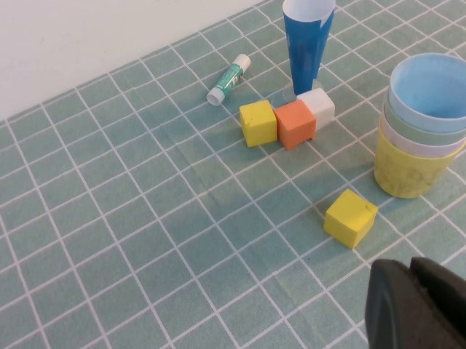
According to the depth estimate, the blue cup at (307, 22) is 18 in from the camera.
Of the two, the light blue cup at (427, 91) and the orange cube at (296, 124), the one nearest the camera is the light blue cup.
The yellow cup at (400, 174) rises 3 in from the table.
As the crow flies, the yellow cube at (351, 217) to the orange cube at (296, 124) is 5 in.
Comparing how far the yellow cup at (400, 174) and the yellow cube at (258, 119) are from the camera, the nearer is the yellow cup.
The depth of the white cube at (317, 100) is 20 in.
